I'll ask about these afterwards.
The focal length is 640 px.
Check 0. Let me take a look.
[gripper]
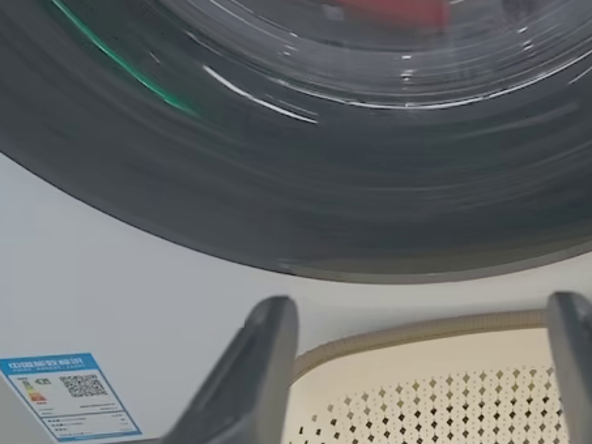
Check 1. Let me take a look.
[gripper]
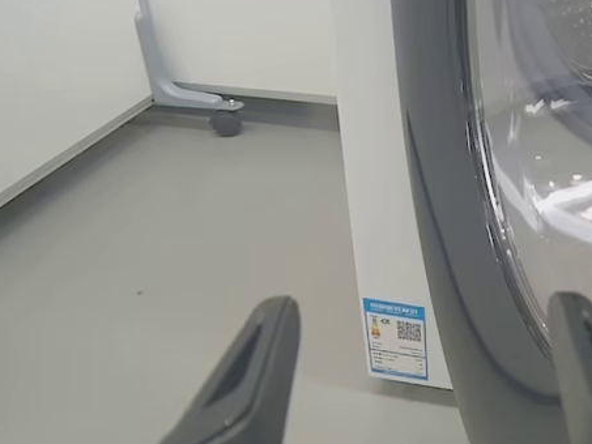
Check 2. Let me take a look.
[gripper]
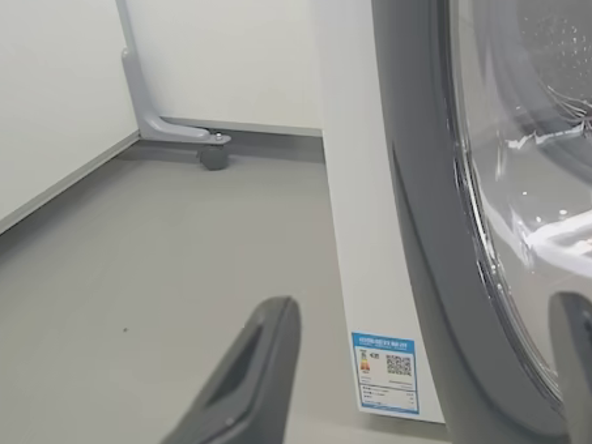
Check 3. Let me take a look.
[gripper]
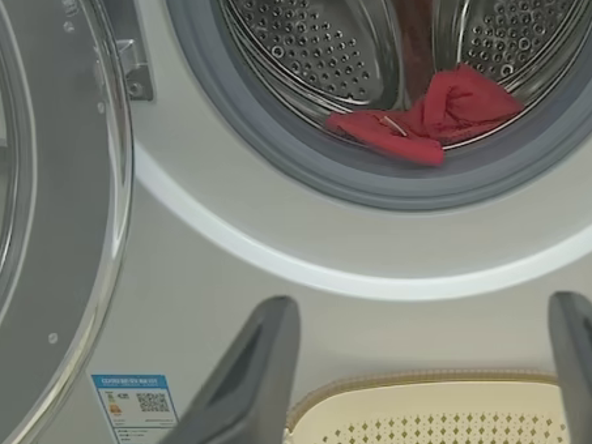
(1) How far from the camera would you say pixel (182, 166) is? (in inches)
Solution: 18.3 inches.
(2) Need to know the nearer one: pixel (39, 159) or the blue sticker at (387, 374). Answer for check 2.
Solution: The blue sticker at (387, 374).
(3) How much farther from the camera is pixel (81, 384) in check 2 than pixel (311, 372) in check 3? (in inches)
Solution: 9.3 inches.
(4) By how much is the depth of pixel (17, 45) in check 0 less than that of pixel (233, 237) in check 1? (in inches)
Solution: 26.3 inches.
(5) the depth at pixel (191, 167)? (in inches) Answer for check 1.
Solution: 43.5 inches.
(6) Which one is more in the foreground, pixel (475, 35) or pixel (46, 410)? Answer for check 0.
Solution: Pixel (475, 35).
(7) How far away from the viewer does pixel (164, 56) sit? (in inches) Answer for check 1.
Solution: 47.1 inches.
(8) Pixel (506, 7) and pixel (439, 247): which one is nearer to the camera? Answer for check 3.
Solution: Pixel (439, 247).
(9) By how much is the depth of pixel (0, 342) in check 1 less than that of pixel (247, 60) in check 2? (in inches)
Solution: 10.9 inches.
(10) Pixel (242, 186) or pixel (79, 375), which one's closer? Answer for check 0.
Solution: Pixel (242, 186).
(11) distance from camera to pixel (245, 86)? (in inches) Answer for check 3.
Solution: 16.9 inches.
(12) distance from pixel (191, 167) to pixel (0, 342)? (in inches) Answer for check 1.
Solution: 16.0 inches.
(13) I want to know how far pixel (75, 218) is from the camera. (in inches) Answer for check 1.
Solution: 39.9 inches.
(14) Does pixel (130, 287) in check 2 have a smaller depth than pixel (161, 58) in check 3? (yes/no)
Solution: No.
